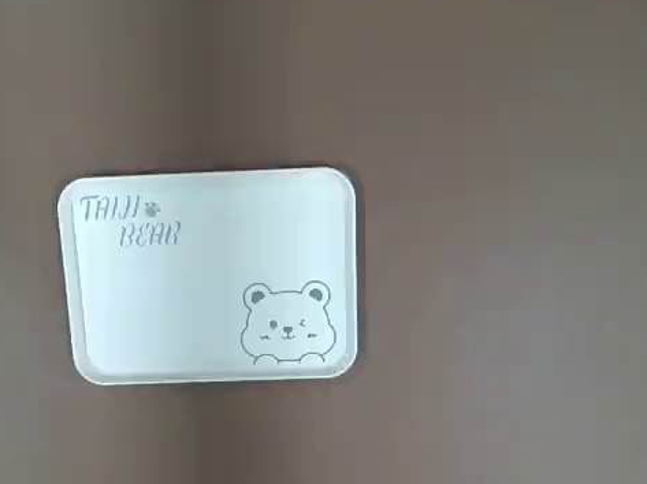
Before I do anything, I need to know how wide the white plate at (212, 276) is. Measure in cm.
30.8 cm
